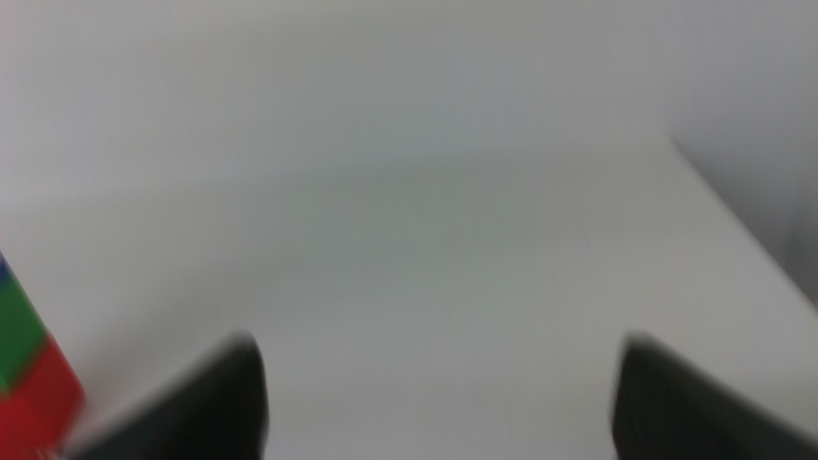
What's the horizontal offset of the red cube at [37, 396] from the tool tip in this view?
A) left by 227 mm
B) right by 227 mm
A
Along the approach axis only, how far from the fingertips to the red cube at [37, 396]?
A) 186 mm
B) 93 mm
A
